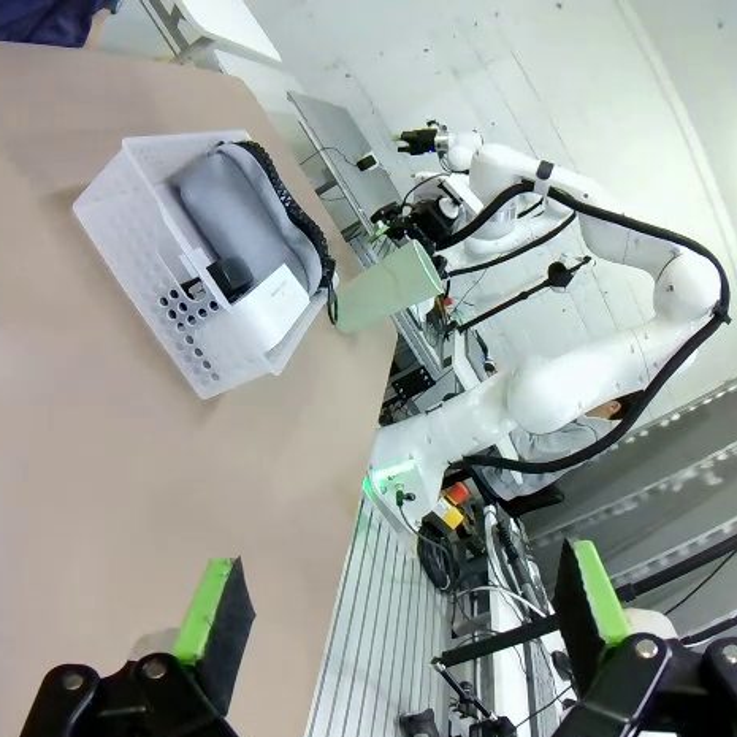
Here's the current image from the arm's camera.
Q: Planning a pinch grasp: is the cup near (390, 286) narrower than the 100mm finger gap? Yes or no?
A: yes
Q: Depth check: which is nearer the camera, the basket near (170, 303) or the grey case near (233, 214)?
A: The basket is closer to the camera.
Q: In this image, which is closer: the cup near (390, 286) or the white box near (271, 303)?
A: The white box is in front.
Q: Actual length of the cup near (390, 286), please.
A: It comes to about 168mm.
